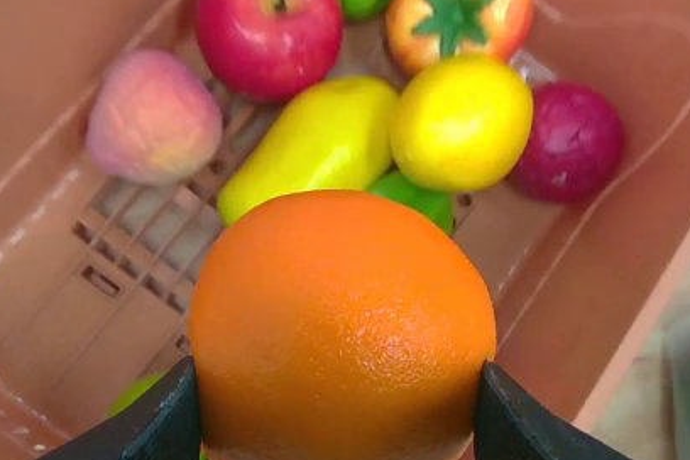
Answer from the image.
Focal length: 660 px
Input: Is the width of the lemon under 3 centimeters?
Output: no
Input: Looking at the picture, is the lemon down or up from the tomato near (459, 9)? Just say which.
Output: down
Input: Right or left: which way would the lemon need to move to be horizontally centred in the frame?
Output: left
Input: Tell me which way the tomato near (459, 9) should move sideways to be centred in the frame.
Output: left
